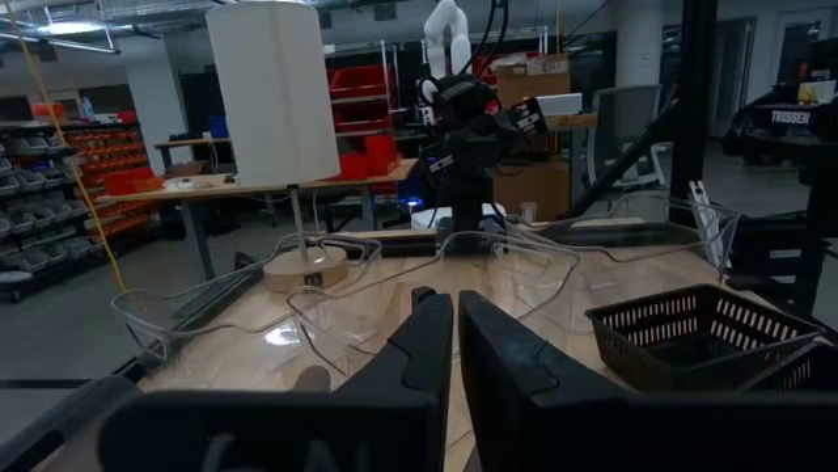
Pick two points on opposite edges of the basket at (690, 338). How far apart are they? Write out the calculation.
Real size ≈ 17.4 cm
Edge pixels: (606, 362), (794, 318)
Size in the image = √((794 − 606)² + (362 − 318)²) = 193 px
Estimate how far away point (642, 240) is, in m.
0.74
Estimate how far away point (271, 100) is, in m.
0.57
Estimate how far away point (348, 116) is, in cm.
362.6
